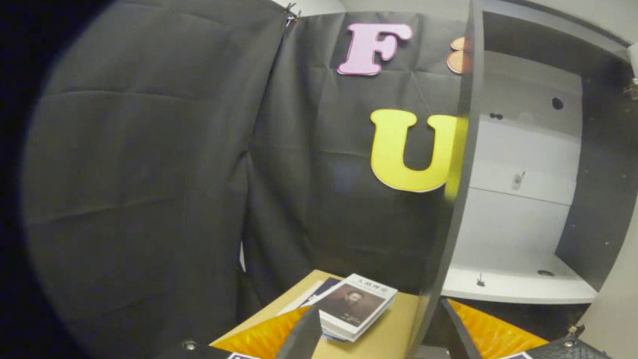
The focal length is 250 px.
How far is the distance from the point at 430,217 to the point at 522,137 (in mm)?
457

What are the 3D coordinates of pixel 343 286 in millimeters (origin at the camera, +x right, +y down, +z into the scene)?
(63, 392, 717)

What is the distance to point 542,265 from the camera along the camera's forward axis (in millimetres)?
376

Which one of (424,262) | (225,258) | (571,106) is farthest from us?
(225,258)

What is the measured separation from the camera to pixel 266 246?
3.536 feet

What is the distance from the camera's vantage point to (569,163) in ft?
1.352

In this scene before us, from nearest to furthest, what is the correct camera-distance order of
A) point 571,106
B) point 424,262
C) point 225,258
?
point 571,106 < point 424,262 < point 225,258

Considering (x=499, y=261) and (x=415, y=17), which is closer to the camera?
(x=499, y=261)

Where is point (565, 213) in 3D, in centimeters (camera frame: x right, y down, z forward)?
(69.9, 10.2, 42.2)

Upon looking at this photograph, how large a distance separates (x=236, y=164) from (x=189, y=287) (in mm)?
643

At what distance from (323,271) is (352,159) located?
565 mm

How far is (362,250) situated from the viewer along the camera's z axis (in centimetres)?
91.4

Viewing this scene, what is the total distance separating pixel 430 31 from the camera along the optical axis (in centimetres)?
83.6

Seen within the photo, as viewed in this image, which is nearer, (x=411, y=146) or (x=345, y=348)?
(x=345, y=348)

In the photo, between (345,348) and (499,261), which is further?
(345,348)

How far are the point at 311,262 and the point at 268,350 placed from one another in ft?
3.316

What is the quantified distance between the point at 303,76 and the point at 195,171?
2.162ft

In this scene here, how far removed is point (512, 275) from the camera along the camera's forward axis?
359mm

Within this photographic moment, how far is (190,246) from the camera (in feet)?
2.825

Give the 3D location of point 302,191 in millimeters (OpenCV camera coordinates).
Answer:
(-72, 55, 1026)

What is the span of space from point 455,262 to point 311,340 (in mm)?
462

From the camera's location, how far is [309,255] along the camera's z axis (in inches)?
40.93

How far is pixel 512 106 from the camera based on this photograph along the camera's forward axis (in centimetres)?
49.8
